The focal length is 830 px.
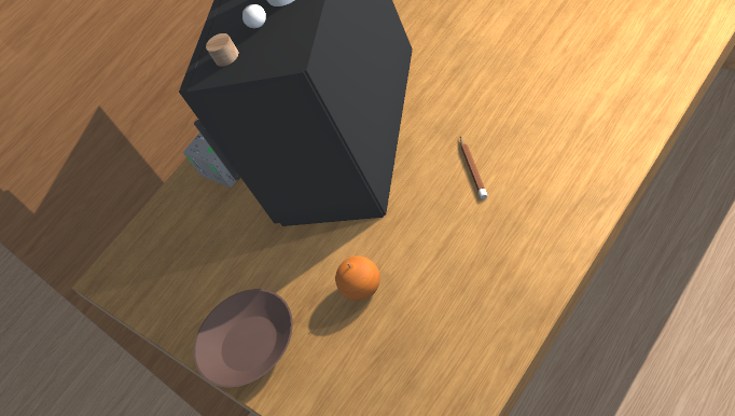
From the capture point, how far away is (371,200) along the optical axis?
1.211 meters

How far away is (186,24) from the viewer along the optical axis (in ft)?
5.213

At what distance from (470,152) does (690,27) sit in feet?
1.252

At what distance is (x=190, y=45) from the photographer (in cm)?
161.1

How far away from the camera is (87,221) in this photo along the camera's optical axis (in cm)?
155.6

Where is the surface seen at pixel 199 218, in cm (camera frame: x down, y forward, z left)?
(1.7, 137.6, 28.0)

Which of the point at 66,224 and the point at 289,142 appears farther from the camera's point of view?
the point at 66,224

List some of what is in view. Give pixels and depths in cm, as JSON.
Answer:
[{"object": "cylinder", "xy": [222, 50], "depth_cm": 106.1}, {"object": "pencil", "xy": [473, 169], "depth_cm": 122.3}, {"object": "plate", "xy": [243, 337], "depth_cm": 119.0}]

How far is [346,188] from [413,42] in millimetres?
389

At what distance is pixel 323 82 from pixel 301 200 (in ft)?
0.768

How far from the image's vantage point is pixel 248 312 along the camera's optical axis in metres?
1.210

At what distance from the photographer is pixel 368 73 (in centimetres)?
122.3

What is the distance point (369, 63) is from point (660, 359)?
103.1 centimetres

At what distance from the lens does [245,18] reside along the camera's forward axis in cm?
108.7

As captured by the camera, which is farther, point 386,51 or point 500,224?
point 386,51

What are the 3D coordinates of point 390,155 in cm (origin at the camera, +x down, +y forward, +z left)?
(-8.1, 128.6, -3.6)

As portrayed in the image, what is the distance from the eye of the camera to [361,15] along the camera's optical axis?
1.219m
